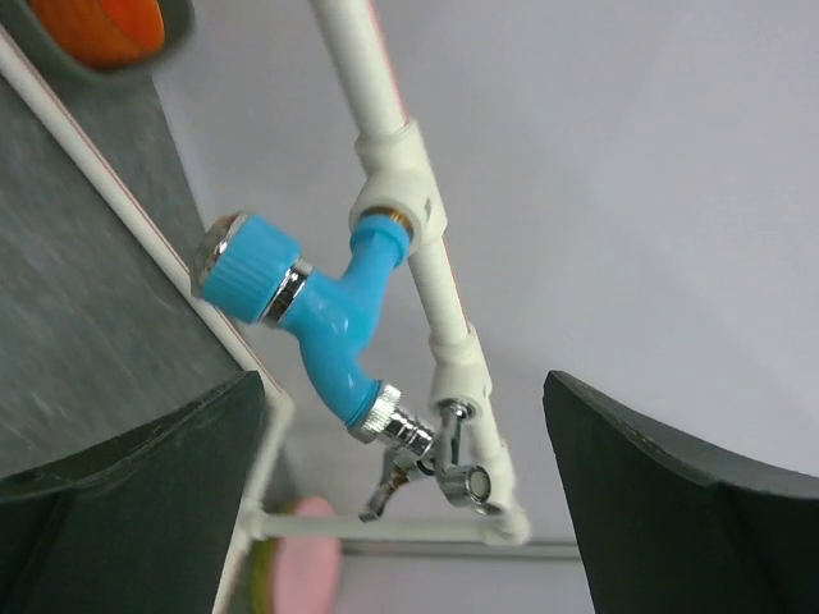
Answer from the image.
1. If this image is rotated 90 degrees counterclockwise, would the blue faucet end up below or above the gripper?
Below
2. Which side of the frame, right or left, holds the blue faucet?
Left
